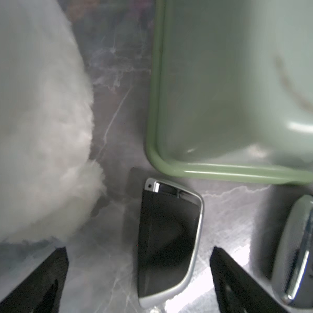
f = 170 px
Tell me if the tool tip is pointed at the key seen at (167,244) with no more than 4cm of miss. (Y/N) Y.
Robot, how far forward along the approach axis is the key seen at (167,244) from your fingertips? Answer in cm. About 1.2cm.
